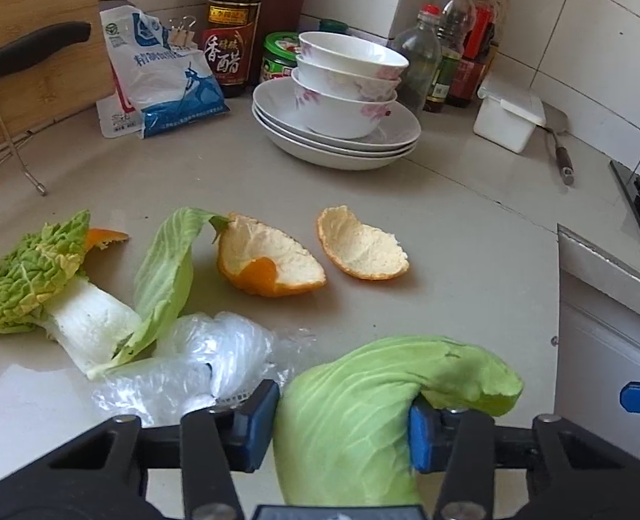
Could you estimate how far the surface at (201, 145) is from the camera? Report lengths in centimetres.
approx. 41.2 cm

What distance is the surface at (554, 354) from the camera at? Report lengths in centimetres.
approx. 29.2 cm

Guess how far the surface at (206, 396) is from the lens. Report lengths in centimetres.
approx. 17.7 cm

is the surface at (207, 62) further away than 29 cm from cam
yep

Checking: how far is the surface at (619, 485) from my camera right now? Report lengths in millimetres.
approx. 53 mm

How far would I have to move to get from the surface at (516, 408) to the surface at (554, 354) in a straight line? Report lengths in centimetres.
approx. 7.6 cm

